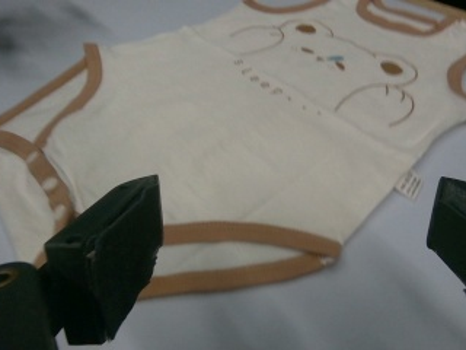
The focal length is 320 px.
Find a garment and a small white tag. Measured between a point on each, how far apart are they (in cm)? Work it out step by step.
Garment: at (281, 107), depth ≈ 25.2 cm
Small white tag: at (408, 185), depth ≈ 19.8 cm
Gap across the image ≈ 9.7 cm
Depth gap = 25.2 − 19.8 = 5.4 cm
Straight-line distance = √(gap across the image² + depth gap²) = √(9.7² + 5.4²) = 11.1 cm
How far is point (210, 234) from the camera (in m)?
0.173
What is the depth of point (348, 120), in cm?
24.2
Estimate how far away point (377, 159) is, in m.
0.213
